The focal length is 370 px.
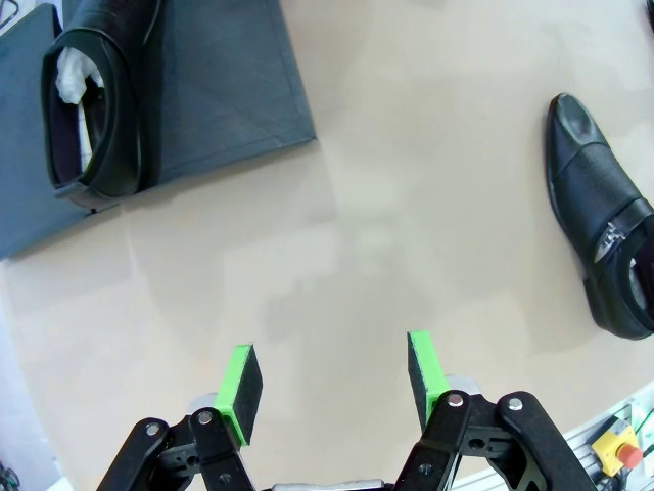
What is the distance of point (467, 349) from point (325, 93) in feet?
0.98

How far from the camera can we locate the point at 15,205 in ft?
0.96

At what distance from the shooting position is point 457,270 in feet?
1.16

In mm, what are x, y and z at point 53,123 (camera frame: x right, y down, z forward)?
(-215, -100, 221)

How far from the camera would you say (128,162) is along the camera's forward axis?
24.3cm

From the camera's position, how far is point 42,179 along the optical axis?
28.9 centimetres

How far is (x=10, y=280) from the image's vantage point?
0.36 m

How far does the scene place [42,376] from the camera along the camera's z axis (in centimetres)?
36.3

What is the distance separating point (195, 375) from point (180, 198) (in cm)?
18.5

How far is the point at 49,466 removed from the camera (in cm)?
130.1

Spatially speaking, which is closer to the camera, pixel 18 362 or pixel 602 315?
pixel 602 315

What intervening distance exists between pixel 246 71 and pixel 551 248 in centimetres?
34.7

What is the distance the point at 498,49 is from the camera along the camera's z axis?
1.150ft

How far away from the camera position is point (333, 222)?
0.35 meters

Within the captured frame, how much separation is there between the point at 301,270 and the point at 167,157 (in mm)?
164

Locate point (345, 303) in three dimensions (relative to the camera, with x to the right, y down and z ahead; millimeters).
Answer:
(16, 50, 355)

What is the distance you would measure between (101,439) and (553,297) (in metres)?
0.56

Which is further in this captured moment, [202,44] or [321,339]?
[321,339]

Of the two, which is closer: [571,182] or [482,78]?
[571,182]

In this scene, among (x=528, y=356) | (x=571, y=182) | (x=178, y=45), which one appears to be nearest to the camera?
(x=178, y=45)

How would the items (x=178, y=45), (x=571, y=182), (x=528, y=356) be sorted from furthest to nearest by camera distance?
(x=528, y=356)
(x=571, y=182)
(x=178, y=45)

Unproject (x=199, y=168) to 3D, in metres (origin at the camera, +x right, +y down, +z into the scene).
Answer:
(-0.110, -0.071, 0.297)

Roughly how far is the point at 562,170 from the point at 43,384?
66.9 cm
